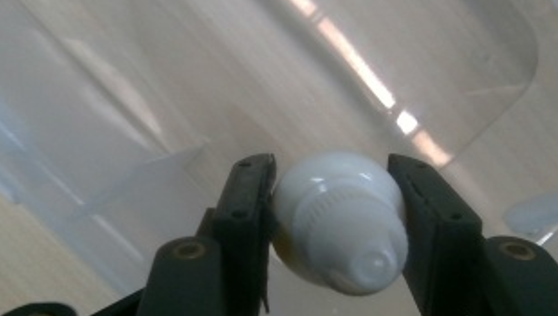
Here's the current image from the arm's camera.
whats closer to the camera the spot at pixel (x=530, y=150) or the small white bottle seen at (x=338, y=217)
The small white bottle seen at (x=338, y=217).
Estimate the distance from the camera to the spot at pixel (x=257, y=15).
0.193 metres.
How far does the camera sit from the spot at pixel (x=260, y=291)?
0.078 metres.
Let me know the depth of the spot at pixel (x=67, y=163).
0.203 metres.
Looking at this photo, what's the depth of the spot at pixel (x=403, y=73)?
0.196 metres.
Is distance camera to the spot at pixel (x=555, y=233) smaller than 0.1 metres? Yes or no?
No.
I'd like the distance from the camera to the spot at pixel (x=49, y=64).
0.197 metres.
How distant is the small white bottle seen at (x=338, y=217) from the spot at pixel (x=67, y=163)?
0.177 metres.
